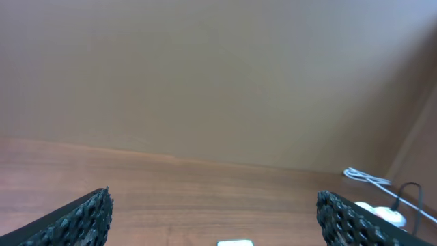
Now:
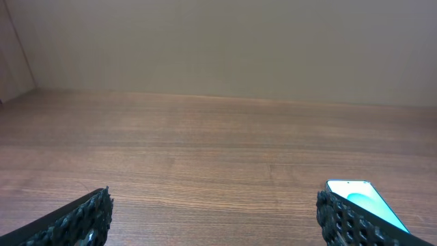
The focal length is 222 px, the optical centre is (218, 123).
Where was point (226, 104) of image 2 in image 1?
[132, 160]
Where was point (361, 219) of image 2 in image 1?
on the gripper
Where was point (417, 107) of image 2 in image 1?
[292, 169]
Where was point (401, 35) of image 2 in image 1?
[279, 115]
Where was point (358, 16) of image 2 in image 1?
[250, 97]
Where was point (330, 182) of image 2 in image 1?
[219, 243]
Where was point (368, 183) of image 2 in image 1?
[250, 241]
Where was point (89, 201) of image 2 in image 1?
on the gripper
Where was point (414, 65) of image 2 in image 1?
[288, 138]
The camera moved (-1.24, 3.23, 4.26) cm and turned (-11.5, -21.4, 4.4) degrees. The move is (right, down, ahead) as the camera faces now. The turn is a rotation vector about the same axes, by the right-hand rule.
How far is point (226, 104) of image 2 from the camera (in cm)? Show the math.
Match in image 1: (132, 160)
Lens distortion: small
With the camera's turn undone = (132, 160) rotated by (11.5, 21.4, -4.4) degrees = (221, 117)
Shift in y = 117 - 104 = 13 px
Pixels from centre = 117 - 123 = -6 px
Depth = (focal length * move down - pixels from centre * move ahead) / shift = (222 * 3.23 - (-6) * 4.26) / 13 = (717.06 - (-25.56)) / 13 = 742.62 / 13 = 57.1 cm
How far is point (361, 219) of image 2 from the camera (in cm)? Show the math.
Match in image 1: it moves with the camera, so can't triangulate
Estimated depth ≈ 7.1 cm
